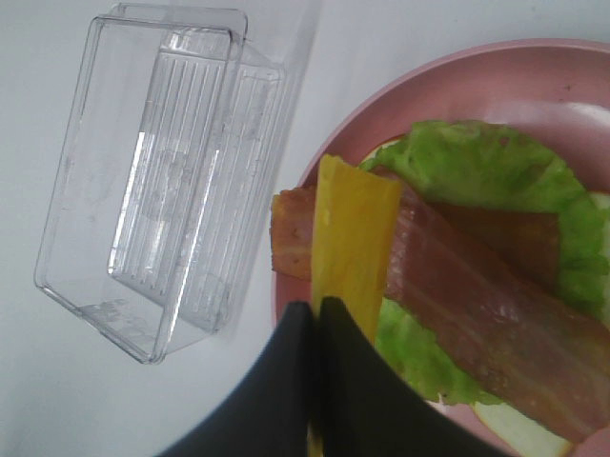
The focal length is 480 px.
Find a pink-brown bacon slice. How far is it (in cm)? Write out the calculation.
Location: (535, 352)
Endpoints: (464, 369), (526, 281)
Size in pixels = √((526 - 464)² + (369 - 281)²) = 108 px
Real size ≈ 4.3 cm
Depth = focal length × real size / size in pixels = 480 × 4.3 / 108 = 19.1 cm
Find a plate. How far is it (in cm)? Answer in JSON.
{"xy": [545, 88], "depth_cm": 19.8}
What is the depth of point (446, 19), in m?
0.236
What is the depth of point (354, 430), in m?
0.066
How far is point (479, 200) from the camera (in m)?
0.192
